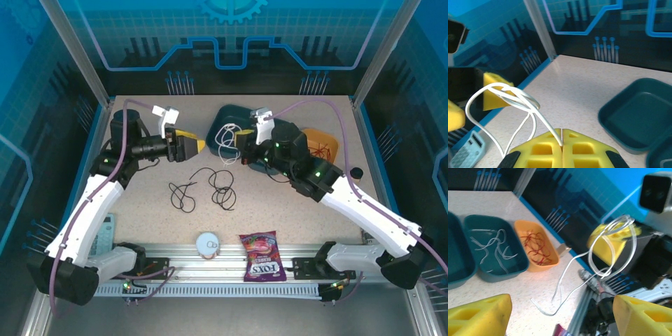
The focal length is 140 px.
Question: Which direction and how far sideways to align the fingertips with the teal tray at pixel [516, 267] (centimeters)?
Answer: 16.9 cm left

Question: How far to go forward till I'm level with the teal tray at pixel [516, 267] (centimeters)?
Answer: 35.2 cm

